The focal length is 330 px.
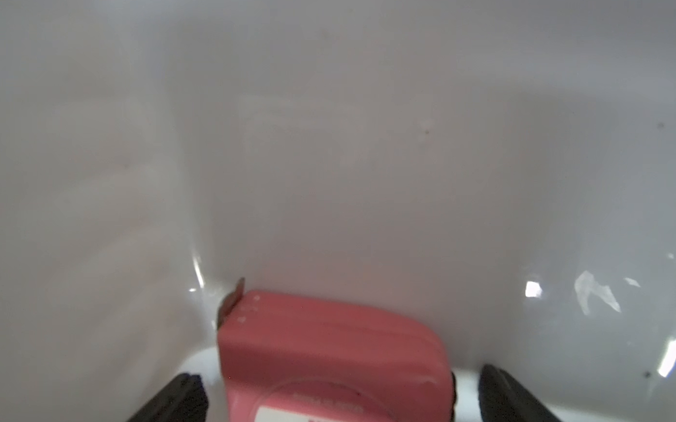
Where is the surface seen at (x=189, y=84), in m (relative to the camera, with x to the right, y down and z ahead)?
(-0.036, -0.029, 0.079)

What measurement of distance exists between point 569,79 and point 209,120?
8.1 cm

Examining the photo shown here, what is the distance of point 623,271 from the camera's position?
7.6 cm

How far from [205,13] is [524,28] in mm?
67

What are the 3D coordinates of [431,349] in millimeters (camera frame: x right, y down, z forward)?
(23, 32, 82)

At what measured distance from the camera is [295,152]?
0.081 metres

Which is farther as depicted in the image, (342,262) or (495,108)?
(342,262)

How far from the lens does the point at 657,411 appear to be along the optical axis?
88 millimetres

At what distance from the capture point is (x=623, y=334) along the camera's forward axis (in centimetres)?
8.1

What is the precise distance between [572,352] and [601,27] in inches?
2.86

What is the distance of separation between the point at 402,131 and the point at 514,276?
0.044 m

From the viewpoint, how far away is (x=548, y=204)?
0.074m

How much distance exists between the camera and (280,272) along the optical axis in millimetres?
94

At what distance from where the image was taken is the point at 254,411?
0.284ft

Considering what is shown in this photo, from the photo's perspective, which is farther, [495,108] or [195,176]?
[195,176]

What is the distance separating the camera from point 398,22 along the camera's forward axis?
66 millimetres
